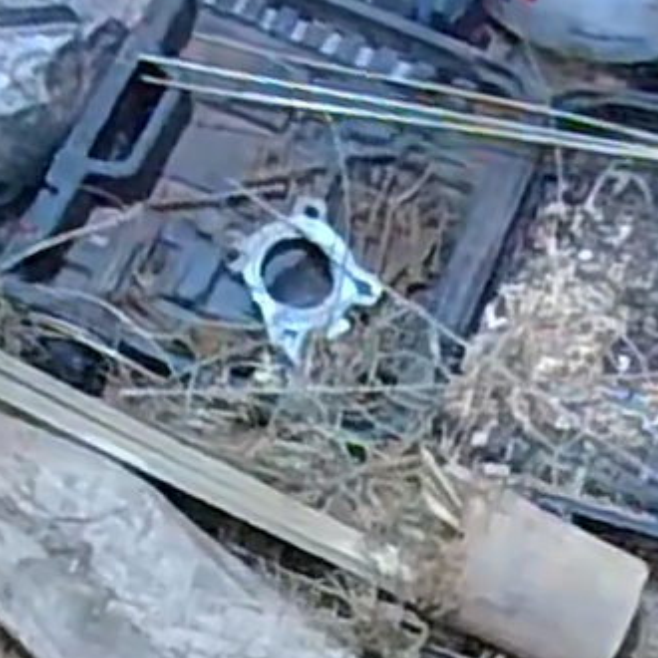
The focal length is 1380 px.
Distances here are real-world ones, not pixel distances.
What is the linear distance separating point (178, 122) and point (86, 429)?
0.249m

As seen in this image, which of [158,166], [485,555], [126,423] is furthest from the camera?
[158,166]

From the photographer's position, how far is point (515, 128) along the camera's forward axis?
3.261 feet

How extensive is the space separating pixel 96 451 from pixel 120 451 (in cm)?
1.4

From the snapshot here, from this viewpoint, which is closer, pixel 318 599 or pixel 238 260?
pixel 318 599

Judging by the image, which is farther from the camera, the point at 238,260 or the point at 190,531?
the point at 238,260

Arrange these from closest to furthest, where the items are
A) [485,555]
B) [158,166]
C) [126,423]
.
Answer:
[485,555] < [126,423] < [158,166]

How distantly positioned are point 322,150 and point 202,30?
0.132 m

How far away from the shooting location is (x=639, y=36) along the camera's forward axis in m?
1.041

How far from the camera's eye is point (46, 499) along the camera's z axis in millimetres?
824

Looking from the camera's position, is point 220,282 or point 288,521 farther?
point 220,282

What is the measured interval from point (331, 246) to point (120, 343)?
157 mm

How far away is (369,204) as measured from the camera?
971mm

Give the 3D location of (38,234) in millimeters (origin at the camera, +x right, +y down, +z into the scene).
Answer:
(-195, -64, 931)

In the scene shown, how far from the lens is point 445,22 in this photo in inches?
40.40

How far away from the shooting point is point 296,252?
92.9 centimetres

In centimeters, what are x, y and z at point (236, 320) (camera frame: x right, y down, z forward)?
(-6.1, -0.6, 91.4)

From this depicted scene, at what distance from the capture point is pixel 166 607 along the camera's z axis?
781mm

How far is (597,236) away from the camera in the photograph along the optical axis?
0.950 m

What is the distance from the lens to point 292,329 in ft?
2.963

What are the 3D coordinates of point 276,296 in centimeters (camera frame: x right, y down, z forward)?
(-3.5, -2.2, 92.2)

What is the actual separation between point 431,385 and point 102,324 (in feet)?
0.716

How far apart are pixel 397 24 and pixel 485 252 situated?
0.637 feet
